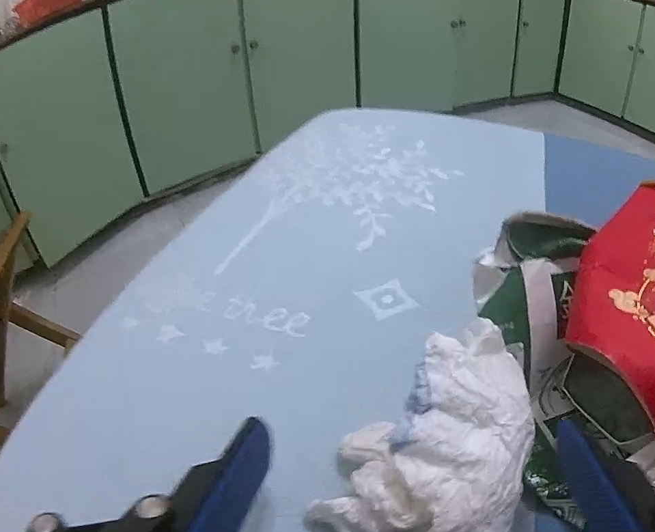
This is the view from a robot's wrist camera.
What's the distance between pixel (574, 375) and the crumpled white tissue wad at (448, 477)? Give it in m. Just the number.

0.08

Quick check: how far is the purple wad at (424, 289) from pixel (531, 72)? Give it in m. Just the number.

No purple wad in this image

